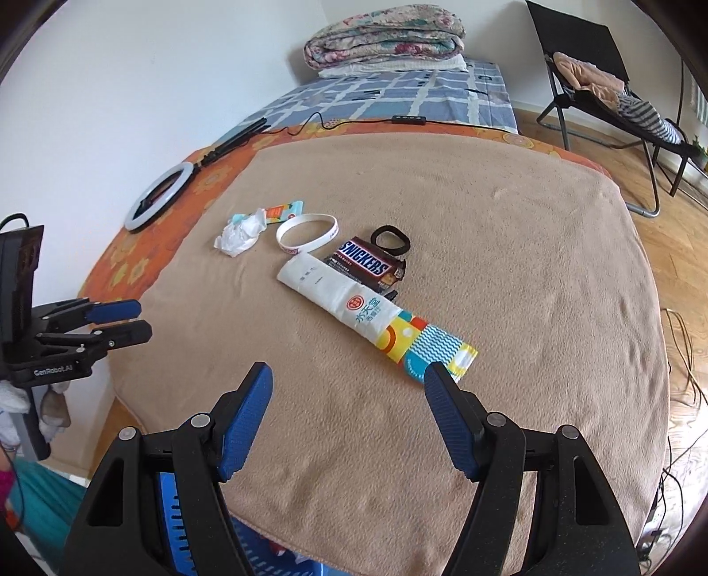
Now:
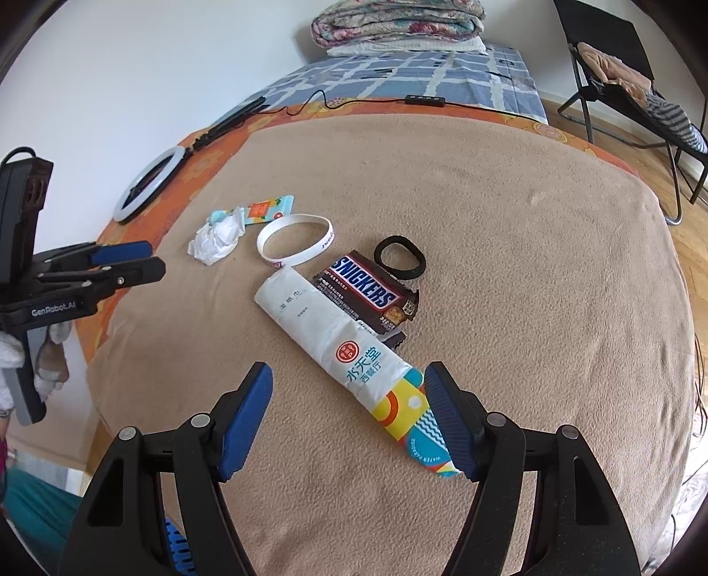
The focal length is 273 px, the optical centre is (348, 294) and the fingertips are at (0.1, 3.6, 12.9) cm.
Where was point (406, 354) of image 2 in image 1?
[399, 305]
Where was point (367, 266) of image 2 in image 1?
[366, 246]
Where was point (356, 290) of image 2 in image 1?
[358, 264]
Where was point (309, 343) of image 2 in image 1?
[325, 301]
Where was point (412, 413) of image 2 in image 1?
[406, 339]
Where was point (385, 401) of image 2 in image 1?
[385, 333]
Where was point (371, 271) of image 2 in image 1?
[369, 250]
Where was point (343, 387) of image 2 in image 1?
[353, 330]
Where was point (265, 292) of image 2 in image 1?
[286, 270]
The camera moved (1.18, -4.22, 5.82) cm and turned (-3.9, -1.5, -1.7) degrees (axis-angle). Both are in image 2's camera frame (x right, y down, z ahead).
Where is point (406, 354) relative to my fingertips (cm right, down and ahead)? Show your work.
Same point in image 1: (399, 305)
Lens distortion: small
Corrected for the turn = (399, 305) rotated by (3.9, 1.5, 1.7) degrees = (406, 288)
Parallax in y = 288 - 354 = -66 px
Pixels from centre = 288 - 294 = -6 px
Depth = (focal length * move down - pixels from centre * move ahead) / parallax = (273 * (-4.22) - (-6) * 5.82) / (-66) = (-1152.06 - (-34.92)) / (-66) = -1117.14 / (-66) = 16.9 cm
Right of the camera = (x - centre x) * depth / focal length = (406 - 348) * 16.9 / 273 = 3.6 cm
Down from the camera = (y - centre y) * depth / focal length = (354 - 294) * 16.9 / 273 = 3.7 cm
Offset = (right, down, depth) - fingertips = (3.6, 3.7, 16.9) - (0.1, 3.6, 12.9) = (3.5, 0.1, 4.0) cm
Between the fingers? no
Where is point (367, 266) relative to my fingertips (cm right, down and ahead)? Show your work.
Same point in image 1: (366, 246)
Lens distortion: small
Corrected for the turn = (366, 246) rotated by (3.9, 1.5, 1.7) degrees = (375, 227)
Parallax in y = 227 - 266 = -39 px
Pixels from centre = 227 - 294 = -67 px
Depth = (focal length * move down - pixels from centre * move ahead) / parallax = (273 * (-4.22) - (-67) * 5.82) / (-39) = (-1152.06 - (-389.94)) / (-39) = -762.12 / (-39) = 19.5 cm
Right of the camera = (x - centre x) * depth / focal length = (367 - 348) * 19.5 / 273 = 1.4 cm
Down from the camera = (y - centre y) * depth / focal length = (266 - 294) * 19.5 / 273 = -2.0 cm
Offset = (right, down, depth) - fingertips = (1.4, -2.0, 19.5) - (0.1, 3.6, 12.9) = (1.3, -5.6, 6.6) cm
Between the fingers? no
